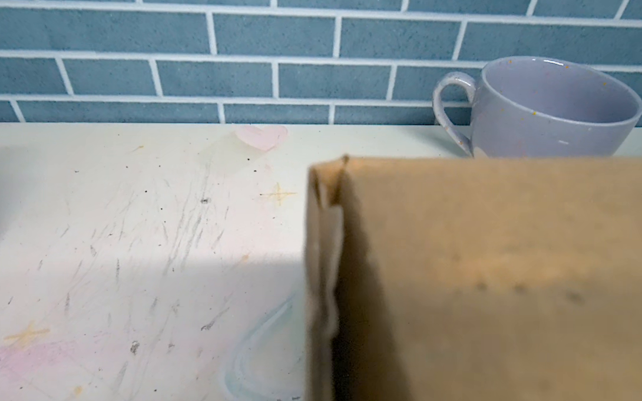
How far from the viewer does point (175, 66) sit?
43.9 centimetres

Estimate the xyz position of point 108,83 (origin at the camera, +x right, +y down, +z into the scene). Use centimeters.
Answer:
(-22.9, -11.2, 44.3)

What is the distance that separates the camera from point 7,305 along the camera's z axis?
242mm

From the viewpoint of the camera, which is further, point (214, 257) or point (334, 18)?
point (334, 18)

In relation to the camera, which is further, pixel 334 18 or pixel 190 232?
pixel 334 18

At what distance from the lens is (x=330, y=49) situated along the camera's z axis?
0.440 meters

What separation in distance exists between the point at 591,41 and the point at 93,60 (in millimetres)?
520

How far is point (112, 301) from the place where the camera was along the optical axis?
24.8 centimetres

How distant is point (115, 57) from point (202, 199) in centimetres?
19.9

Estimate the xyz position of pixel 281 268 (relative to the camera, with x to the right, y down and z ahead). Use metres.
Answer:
(-0.029, 0.047, 0.277)

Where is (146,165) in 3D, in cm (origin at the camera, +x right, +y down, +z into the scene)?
(-16.1, -2.6, 36.8)

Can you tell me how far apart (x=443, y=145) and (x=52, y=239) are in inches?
14.05

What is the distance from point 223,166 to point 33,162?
0.559 feet

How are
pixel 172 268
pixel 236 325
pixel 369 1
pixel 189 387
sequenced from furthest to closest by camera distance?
pixel 369 1
pixel 172 268
pixel 236 325
pixel 189 387

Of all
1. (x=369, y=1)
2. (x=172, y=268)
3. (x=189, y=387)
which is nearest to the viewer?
(x=189, y=387)

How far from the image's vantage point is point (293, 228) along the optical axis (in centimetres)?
31.2

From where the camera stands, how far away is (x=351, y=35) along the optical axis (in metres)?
0.434

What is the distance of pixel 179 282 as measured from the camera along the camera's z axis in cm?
26.3

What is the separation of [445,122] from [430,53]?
0.106 m

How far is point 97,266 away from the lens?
0.888 ft

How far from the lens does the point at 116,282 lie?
0.854 feet

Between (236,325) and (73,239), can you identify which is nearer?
(236,325)

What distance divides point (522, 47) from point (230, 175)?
335mm
